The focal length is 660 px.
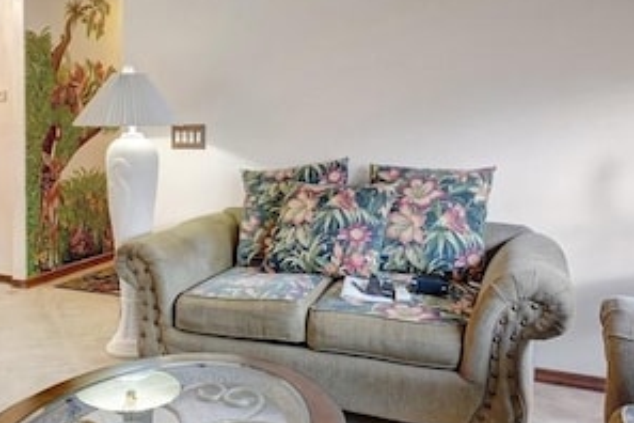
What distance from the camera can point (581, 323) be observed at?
3.46 metres

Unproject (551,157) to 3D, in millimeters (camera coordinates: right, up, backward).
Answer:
(1102, 274, -3432)

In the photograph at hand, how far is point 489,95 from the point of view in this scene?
3.47 meters

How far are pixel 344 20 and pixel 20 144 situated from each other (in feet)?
8.56

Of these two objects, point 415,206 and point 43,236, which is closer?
point 415,206

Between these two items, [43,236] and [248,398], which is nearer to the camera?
[248,398]

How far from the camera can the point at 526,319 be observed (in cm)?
244

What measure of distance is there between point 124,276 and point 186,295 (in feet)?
0.97

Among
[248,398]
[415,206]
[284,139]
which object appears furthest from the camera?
[284,139]

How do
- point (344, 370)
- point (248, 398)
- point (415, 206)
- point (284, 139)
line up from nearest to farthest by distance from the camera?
1. point (248, 398)
2. point (344, 370)
3. point (415, 206)
4. point (284, 139)

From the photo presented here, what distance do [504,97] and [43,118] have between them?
10.8 feet

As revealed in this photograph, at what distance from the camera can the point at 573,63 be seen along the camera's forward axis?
3357 millimetres

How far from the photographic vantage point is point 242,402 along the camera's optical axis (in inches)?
72.9

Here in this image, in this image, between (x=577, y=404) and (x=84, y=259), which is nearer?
(x=577, y=404)

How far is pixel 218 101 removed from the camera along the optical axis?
3904 millimetres

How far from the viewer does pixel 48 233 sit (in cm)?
496

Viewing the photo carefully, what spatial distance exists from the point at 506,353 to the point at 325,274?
863 millimetres

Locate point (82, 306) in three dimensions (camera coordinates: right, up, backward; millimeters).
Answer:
(-1599, -648, -4331)

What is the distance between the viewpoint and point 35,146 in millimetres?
4726

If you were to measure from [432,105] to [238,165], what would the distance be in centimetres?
115

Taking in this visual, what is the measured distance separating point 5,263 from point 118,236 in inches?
74.9

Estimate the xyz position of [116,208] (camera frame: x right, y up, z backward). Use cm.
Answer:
(-109, 2, -344)

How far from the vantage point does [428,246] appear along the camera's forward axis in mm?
3065
